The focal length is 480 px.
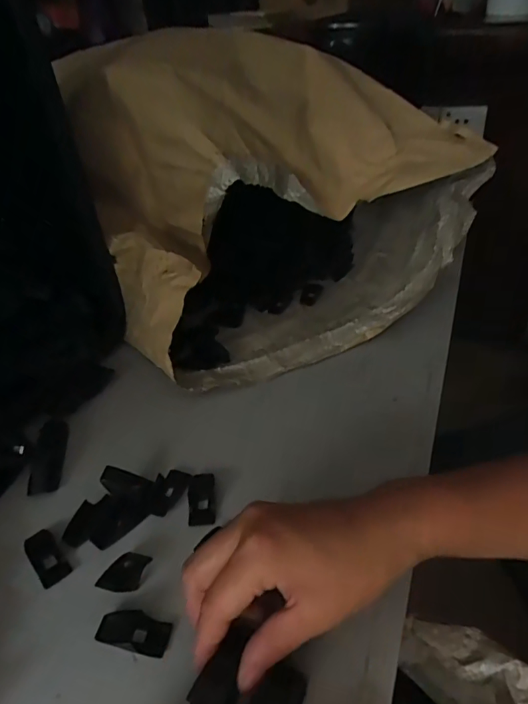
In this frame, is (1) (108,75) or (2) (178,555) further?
(1) (108,75)

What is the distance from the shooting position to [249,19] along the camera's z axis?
0.876 m

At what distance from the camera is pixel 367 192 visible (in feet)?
1.477

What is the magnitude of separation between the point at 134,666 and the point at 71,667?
0.036 metres

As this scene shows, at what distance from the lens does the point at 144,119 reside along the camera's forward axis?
40.1 cm

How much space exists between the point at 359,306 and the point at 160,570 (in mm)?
321

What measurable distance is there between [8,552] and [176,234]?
31.5cm

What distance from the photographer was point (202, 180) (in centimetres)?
41.0

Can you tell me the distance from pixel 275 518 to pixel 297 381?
20.7 cm

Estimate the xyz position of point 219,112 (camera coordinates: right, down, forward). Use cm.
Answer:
(-3.8, -20.6, 40.9)

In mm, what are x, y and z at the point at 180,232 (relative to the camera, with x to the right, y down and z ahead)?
(-85, -121, 482)

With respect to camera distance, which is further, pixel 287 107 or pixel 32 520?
pixel 287 107

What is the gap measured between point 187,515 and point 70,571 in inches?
3.18

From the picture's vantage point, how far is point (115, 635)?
0.272 metres

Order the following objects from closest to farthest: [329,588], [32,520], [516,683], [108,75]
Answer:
[329,588]
[516,683]
[32,520]
[108,75]

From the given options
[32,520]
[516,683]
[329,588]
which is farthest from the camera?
[32,520]

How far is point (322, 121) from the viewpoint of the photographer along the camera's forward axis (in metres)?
0.469

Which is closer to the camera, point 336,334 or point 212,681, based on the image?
point 212,681

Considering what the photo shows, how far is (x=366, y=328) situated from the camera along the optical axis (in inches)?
18.97

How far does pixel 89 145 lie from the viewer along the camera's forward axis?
456mm

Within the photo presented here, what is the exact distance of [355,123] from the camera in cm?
47.3

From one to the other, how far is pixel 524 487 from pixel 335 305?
11.71 inches

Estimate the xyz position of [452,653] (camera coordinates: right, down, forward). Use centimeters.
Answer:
(12.2, 19.6, 31.0)
